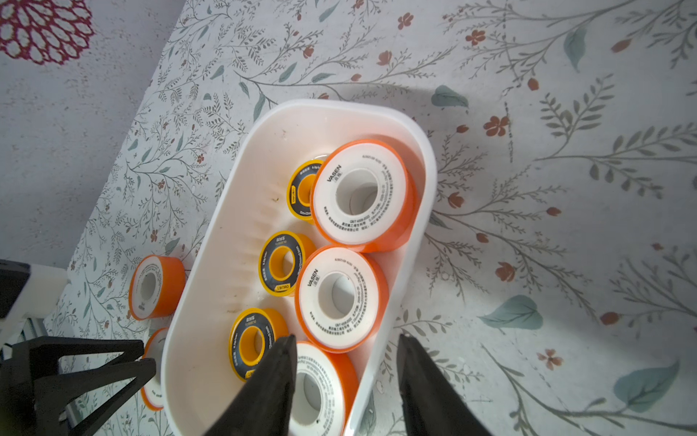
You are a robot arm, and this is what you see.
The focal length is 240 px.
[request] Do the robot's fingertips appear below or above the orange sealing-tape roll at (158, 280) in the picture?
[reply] The robot's fingertips appear below the orange sealing-tape roll at (158, 280) in the picture.
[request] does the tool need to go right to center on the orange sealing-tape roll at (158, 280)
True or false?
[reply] false
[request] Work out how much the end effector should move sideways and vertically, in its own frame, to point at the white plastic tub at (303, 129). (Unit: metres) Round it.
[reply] Aligning the claw with the white plastic tub at (303, 129) in gripper coordinates takes 0.04 metres left and 0.05 metres up.
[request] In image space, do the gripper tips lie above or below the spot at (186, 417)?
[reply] In the image, the gripper tips are above the spot at (186, 417).
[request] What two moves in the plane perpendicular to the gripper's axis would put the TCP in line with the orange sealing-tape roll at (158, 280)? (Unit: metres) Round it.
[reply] Move the gripper 0.23 metres left and 0.11 metres down.
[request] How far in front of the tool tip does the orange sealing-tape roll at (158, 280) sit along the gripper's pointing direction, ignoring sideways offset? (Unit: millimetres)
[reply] Approx. 163 millimetres.
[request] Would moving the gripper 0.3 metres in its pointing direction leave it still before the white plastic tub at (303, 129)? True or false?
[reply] false
